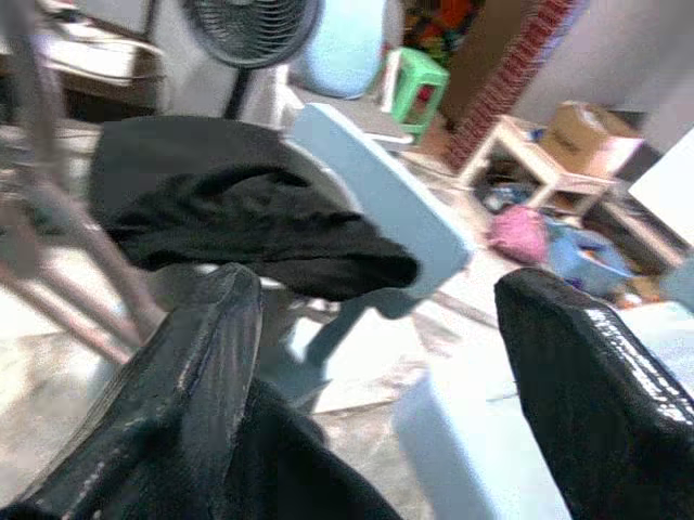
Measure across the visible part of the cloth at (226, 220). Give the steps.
True size ≈ 30.9 cm
Opposite edges: (131, 204), (404, 250)
Size in pixels = √((404 − 131)² + (250 − 204)²) = 277 px
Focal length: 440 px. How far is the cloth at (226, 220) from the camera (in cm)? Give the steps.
Depth = focal length × true size / size in pixels = 440 × 30.9 / 277 = 49.1 cm
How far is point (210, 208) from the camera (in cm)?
46.2
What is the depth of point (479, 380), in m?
0.25
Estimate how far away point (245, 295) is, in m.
0.09
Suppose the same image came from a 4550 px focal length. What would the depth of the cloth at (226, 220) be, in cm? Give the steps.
Depth = focal length × true size / size in pixels = 4550 × 30.9 / 277 = 507.6 cm
